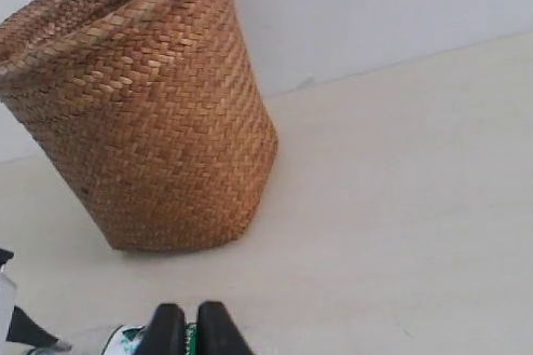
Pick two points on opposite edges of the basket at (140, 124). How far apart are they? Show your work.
Real size ~ 21.5 cm
Edges: (64, 179), (239, 24)
Apparent size = sqrt((239 - 64)**2 + (179 - 24)**2) = 234 px
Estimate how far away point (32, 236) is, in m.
0.699
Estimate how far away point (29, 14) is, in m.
0.593
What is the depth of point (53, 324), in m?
0.544
